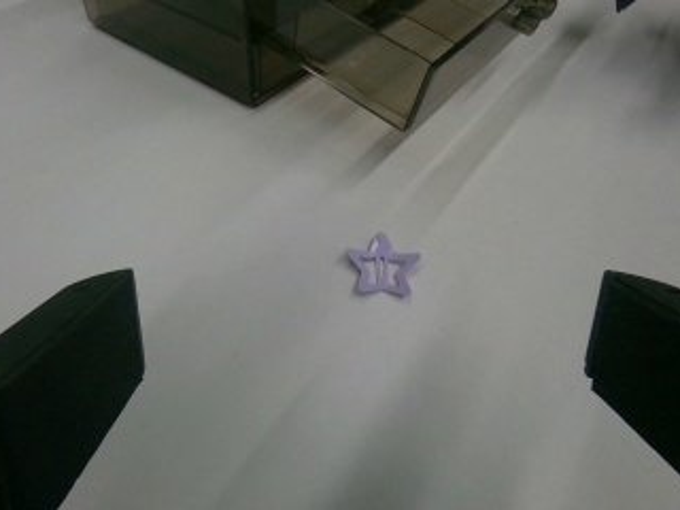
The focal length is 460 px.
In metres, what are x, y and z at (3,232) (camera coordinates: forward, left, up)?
(0.174, 0.131, 0.009)

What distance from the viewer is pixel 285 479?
5.17 inches

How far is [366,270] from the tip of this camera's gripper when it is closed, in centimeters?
6.4

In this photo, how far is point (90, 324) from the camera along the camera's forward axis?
69mm

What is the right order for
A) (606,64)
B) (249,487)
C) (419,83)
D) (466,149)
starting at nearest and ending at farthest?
(249,487) < (419,83) < (466,149) < (606,64)

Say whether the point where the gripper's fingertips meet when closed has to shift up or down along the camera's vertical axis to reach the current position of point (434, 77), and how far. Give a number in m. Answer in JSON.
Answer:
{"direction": "up", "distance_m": 0.075}

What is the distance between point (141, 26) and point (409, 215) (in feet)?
0.590

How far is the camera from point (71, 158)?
0.202 metres

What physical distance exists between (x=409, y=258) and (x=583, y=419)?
0.080 meters

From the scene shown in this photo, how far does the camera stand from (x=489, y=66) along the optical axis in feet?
0.932

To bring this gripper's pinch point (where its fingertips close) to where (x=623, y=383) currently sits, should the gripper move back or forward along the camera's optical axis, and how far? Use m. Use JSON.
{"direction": "back", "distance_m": 0.031}

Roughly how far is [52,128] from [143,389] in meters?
0.145

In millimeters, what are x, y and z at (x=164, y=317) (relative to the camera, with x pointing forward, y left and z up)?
(159, 61, -22)

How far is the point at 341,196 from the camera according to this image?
0.203 meters

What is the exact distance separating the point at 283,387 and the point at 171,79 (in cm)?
18.3

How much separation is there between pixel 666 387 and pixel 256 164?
175 mm

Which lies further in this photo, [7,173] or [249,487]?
[7,173]

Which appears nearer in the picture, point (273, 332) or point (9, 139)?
point (273, 332)

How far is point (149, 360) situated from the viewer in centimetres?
14.8

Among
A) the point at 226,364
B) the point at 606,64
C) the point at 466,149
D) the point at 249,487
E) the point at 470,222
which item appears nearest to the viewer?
the point at 249,487

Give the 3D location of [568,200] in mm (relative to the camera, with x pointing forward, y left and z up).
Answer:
(216, -105, 25)

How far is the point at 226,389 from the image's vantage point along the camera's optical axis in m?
0.145

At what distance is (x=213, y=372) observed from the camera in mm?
148

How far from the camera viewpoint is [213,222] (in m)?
0.187

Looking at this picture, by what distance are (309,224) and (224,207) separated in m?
0.037

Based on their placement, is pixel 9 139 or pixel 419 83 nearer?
pixel 419 83

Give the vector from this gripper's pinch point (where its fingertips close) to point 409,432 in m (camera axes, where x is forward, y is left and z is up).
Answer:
(0.029, -0.016, -0.047)
